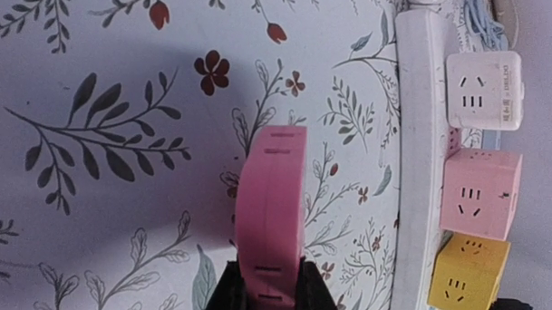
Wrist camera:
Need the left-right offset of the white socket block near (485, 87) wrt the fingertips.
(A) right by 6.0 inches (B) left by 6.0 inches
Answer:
A
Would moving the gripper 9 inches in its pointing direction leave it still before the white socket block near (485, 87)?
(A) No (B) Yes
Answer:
A
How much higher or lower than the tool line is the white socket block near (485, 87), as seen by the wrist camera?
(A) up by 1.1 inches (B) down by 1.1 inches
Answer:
A
